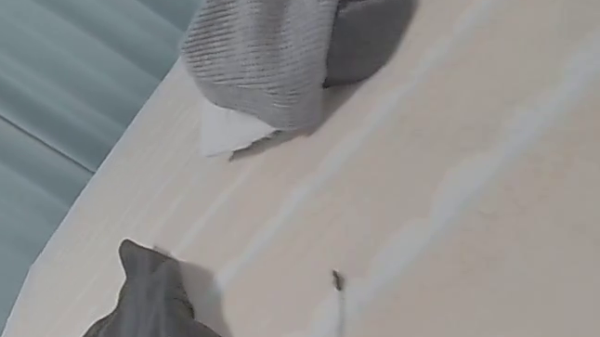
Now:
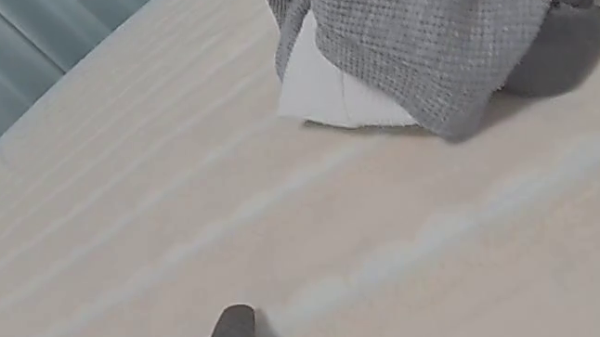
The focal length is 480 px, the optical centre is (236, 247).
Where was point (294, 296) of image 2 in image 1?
[213, 279]
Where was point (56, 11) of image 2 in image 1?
[76, 121]
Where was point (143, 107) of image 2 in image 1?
[138, 183]
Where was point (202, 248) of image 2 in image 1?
hidden
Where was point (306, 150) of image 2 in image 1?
[227, 177]
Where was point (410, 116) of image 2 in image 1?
[269, 125]
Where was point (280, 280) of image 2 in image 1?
[207, 271]
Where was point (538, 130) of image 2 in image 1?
[360, 103]
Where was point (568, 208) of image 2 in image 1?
[371, 150]
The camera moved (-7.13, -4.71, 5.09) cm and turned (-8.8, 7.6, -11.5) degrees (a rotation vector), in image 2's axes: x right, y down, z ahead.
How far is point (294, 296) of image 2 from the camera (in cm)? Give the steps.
Match in image 1: (213, 279)
Lens distortion: small
Without the rotation = (213, 279) rotated by (8.8, -7.6, 11.5) degrees = (150, 194)
Disparity in x = 150 - 294 = -144 px
Pixels from centre = 150 - 236 = -86 px
Depth = (focal length * move right - pixels from centre * move ahead) / disparity = (480 * (-7.13) - (-86) * 5.09) / (-144) = (-3422.4 - (-437.74)) / (-144) = -2984.66 / (-144) = 20.7 cm
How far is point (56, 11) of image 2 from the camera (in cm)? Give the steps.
Match in image 1: (76, 121)
Lens distortion: too large to triangulate
Depth by eye ~ 132.0 cm
